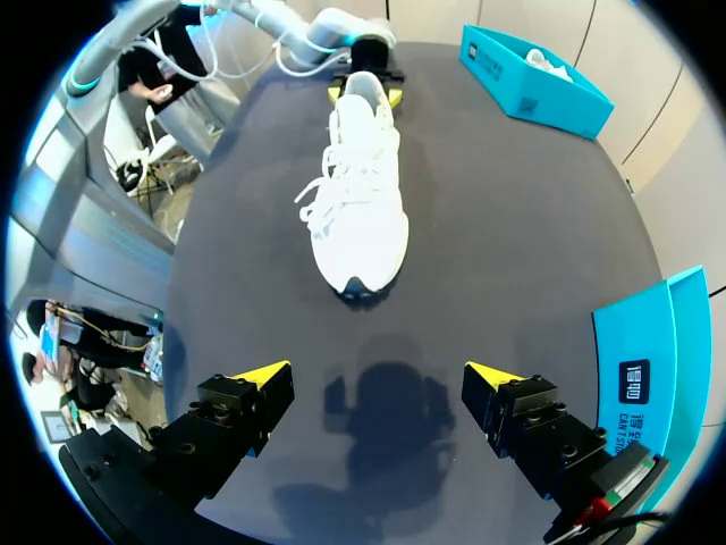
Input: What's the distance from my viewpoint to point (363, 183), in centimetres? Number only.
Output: 21.0
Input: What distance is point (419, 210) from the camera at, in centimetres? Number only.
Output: 29.2
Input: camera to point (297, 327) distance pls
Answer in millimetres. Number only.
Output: 254
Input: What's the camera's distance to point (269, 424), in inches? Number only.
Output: 3.2
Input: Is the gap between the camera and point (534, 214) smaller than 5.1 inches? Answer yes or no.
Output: no
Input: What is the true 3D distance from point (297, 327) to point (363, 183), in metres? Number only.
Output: 0.169
